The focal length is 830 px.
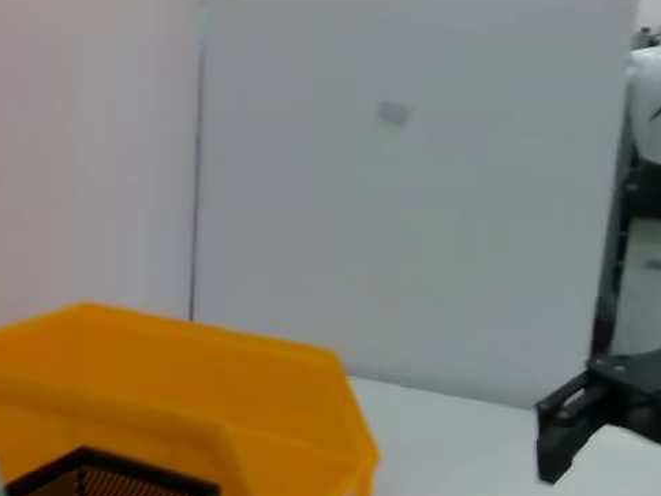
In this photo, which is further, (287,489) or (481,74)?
(481,74)

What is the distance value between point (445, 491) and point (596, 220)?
301 mm

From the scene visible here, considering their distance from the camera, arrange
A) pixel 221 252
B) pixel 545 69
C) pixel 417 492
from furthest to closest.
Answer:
pixel 221 252, pixel 545 69, pixel 417 492

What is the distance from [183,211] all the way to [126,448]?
464mm

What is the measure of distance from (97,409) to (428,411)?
0.411 metres

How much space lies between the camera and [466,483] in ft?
2.006

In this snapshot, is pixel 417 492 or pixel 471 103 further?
pixel 471 103

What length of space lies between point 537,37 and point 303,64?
0.215 m

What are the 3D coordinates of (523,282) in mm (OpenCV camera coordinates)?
(180, 32, 783)

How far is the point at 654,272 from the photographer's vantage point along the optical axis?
93.60 inches

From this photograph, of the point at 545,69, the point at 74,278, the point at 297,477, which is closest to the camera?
the point at 297,477

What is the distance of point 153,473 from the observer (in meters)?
0.343

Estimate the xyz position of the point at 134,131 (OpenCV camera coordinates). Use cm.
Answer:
(-17.3, -10.3, 73.6)

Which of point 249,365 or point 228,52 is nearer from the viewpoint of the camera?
point 249,365

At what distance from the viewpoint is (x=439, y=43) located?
771 mm

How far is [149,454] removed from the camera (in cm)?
39.1

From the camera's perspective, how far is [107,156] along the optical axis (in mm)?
699

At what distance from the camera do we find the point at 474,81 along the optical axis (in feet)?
2.521

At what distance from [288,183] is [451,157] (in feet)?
0.530

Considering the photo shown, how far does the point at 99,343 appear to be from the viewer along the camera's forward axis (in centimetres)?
54.4

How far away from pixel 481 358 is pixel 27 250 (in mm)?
428

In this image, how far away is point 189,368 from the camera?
0.523 meters

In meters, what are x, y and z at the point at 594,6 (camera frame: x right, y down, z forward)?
(0.225, -0.206, 0.732)
